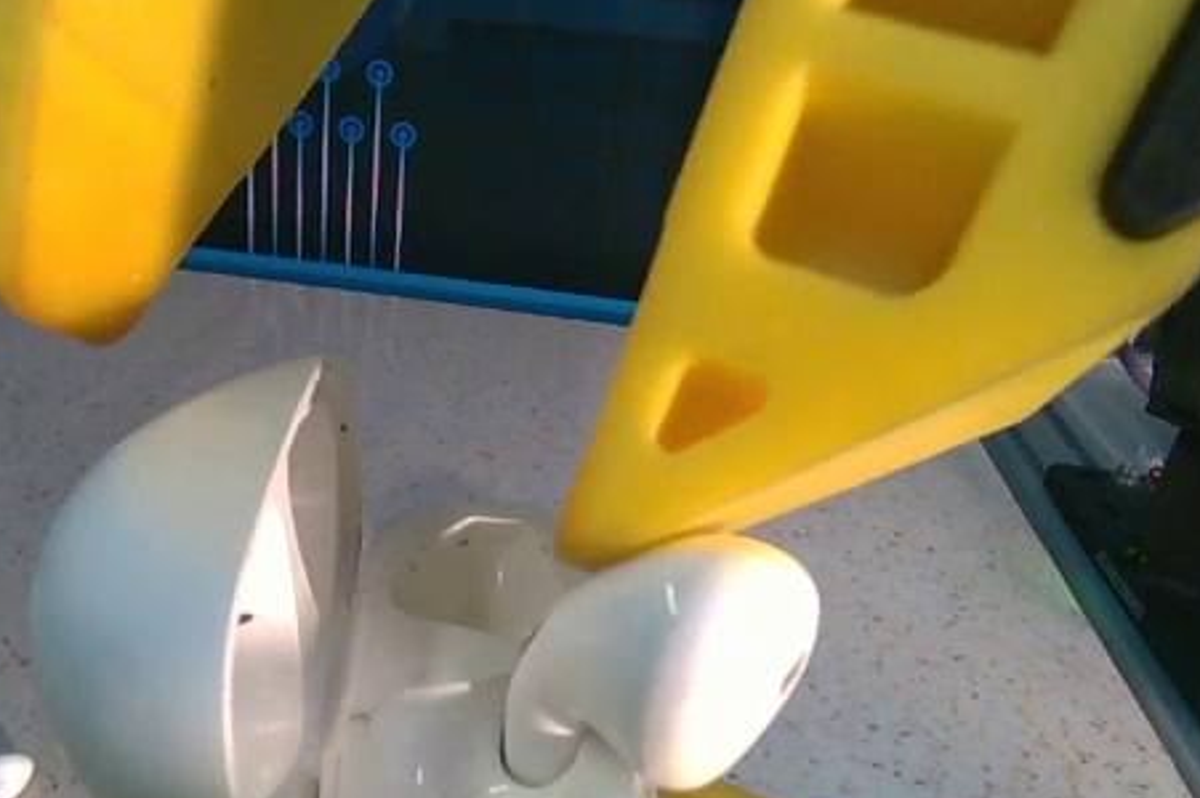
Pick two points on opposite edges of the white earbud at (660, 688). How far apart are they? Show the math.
True size ≈ 1.3 cm
Edge pixels: (656, 785), (666, 549)
Size in the image = √((666 − 656)² + (785 − 549)²) = 236 px
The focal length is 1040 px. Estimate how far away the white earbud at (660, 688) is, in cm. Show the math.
Depth = focal length × true size ÷ size in the image = 1040 × 1.3 ÷ 236 = 5.7 cm
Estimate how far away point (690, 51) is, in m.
0.66
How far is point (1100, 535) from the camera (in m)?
0.45
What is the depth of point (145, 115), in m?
0.08
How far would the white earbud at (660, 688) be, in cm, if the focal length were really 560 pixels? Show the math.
Depth = focal length × true size ÷ size in the image = 560 × 1.3 ÷ 236 = 3.1 cm
